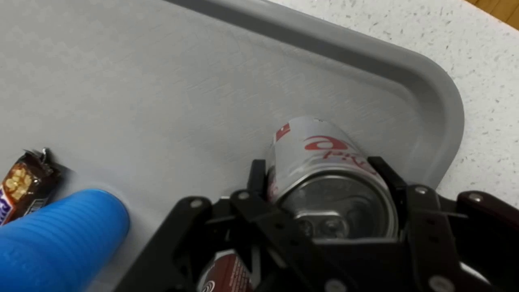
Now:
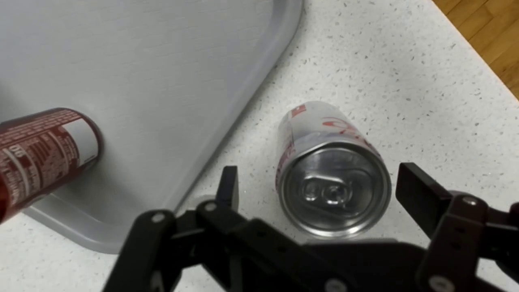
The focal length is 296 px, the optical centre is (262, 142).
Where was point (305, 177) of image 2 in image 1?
moved
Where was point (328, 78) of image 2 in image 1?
[489, 170]
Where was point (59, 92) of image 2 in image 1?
hidden
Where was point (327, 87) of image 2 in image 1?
[490, 179]
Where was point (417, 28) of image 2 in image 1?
out of view
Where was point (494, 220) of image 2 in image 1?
on the gripper
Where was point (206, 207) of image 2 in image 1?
on the gripper
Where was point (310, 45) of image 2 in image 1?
[465, 145]
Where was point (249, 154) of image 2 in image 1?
hidden
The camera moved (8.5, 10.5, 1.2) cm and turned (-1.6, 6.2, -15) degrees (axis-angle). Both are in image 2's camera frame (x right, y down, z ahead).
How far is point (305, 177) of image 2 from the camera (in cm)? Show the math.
In image 1: it moved, so can't triangulate
Depth by eye ~ 13.9 cm
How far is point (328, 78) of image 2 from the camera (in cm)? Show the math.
In image 1: (489, 170)
Lens distortion: small
With the camera's turn undone = (489, 170) rotated by (1.6, -6.2, 15) degrees = (429, 210)
Disparity in y = 210 - 78 = 132 px
Pixels from centre = 210 - 142 = 68 px
Depth = (focal length * move down - pixels from centre * move ahead) / disparity = (296 * 10.5 - 68 * 1.2) / 132 = (3108 - 81.6) / 132 = 3026.4 / 132 = 22.9 cm
